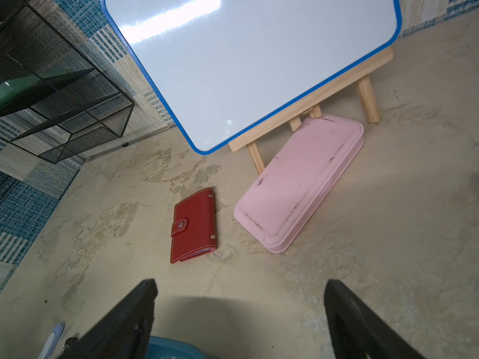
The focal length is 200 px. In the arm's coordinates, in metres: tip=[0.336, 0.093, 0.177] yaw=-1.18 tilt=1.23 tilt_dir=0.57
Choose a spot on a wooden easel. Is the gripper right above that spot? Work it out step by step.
Wooden easel: at (358, 75)
Going straight down, the gripper lands at: (310, 335)
Gap right in the picture ~ 0.127 m
Gap up in the picture ~ 0.230 m
Picture right, in the arm's axes = (cos(yaw), sin(yaw)) = (cos(-1.18), sin(-1.18)) = (0.381, -0.925)
Picture up, in the arm's axes = (-sin(yaw), cos(yaw)) = (0.925, 0.381)
Move = gap right * picture right + gap up * picture up = 0.127 * (0.381, -0.925) + 0.230 * (0.925, 0.381) = (0.261, -0.030) m
Target = tip + move = (0.336, 0.093) + (0.261, -0.030) = (0.597, 0.063) m
Distance to move = sqrt(0.261**2 + (-0.030)**2) = 0.263 m
Lined up (within 0.02 m)? 0.263 >= 0.02, so no
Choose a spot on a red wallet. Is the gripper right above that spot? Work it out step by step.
Red wallet: at (194, 242)
Going straight down, the gripper lands at: (310, 335)
Gap right in the picture ~ -0.146 m
Gap up in the picture ~ 0.110 m
Picture right, in the arm's axes = (cos(yaw), sin(yaw)) = (cos(-1.18), sin(-1.18)) = (0.381, -0.925)
Picture up, in the arm's axes = (-sin(yaw), cos(yaw)) = (0.925, 0.381)
Move = gap right * picture right + gap up * picture up = -0.146 * (0.381, -0.925) + 0.110 * (0.925, 0.381) = (0.046, 0.177) m
Target = tip + move = (0.336, 0.093) + (0.046, 0.177) = (0.382, 0.270) m
Distance to move = sqrt(0.046**2 + 0.177**2) = 0.183 m
Lined up (within 0.02 m)? 0.183 >= 0.02, so no
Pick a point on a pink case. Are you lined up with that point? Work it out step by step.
Pink case: at (274, 210)
Going straight down, the gripper lands at: (310, 335)
Gap right in the picture ~ -0.012 m
Gap up in the picture ~ 0.121 m
Picture right, in the arm's axes = (cos(yaw), sin(yaw)) = (cos(-1.18), sin(-1.18)) = (0.381, -0.925)
Picture up, in the arm's axes = (-sin(yaw), cos(yaw)) = (0.925, 0.381)
Move = gap right * picture right + gap up * picture up = -0.012 * (0.381, -0.925) + 0.121 * (0.925, 0.381) = (0.107, 0.057) m
Target = tip + move = (0.336, 0.093) + (0.107, 0.057) = (0.443, 0.150) m
Distance to move = sqrt(0.107**2 + 0.057**2) = 0.121 m
Lined up (within 0.02 m)? 0.121 >= 0.02, so no
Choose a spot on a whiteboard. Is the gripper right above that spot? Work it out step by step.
Whiteboard: at (230, 59)
Going straight down, the gripper lands at: (310, 335)
Gap right in the picture ~ -0.010 m
Gap up in the picture ~ 0.245 m
Picture right, in the arm's axes = (cos(yaw), sin(yaw)) = (cos(-1.18), sin(-1.18)) = (0.381, -0.925)
Picture up, in the arm's axes = (-sin(yaw), cos(yaw)) = (0.925, 0.381)
Move = gap right * picture right + gap up * picture up = -0.010 * (0.381, -0.925) + 0.245 * (0.925, 0.381) = (0.223, 0.103) m
Target = tip + move = (0.336, 0.093) + (0.223, 0.103) = (0.559, 0.196) m
Distance to move = sqrt(0.223**2 + 0.103**2) = 0.246 m
Lined up (within 0.02 m)? 0.246 >= 0.02, so no
